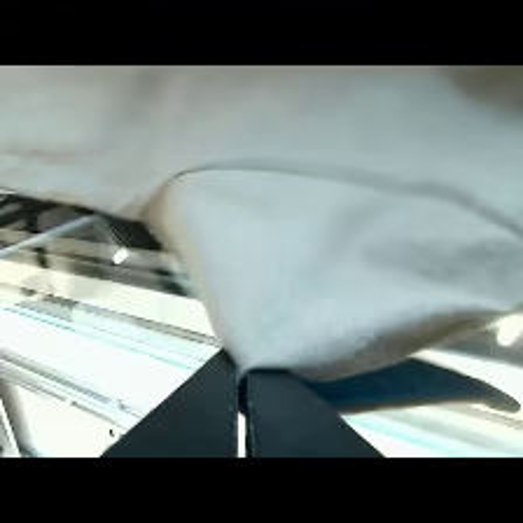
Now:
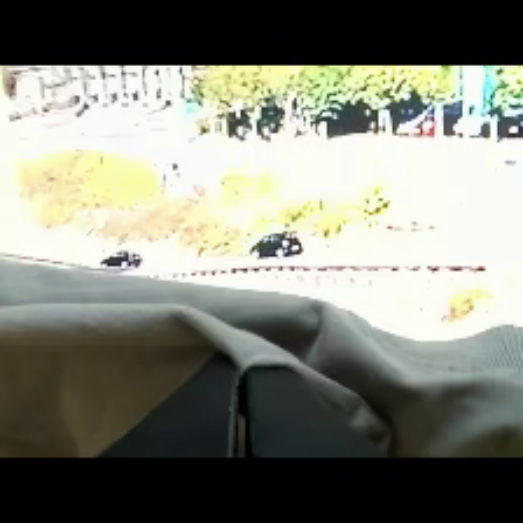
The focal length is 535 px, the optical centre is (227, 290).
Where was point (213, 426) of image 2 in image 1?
on the gripper
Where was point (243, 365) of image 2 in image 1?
moved
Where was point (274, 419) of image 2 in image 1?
on the gripper
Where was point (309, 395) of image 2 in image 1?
on the gripper
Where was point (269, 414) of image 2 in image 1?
on the gripper
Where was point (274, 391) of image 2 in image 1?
on the gripper
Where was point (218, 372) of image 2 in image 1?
on the gripper
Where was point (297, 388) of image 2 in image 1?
on the gripper
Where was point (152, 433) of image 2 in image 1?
on the gripper
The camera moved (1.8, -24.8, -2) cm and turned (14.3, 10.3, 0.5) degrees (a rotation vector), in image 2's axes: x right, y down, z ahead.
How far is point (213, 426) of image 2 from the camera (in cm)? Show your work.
Match in image 1: it moves with the camera, so can't triangulate
Depth ≈ 11.0 cm
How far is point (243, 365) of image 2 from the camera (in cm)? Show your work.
Match in image 1: it moved, so can't triangulate
Depth ≈ 14.3 cm
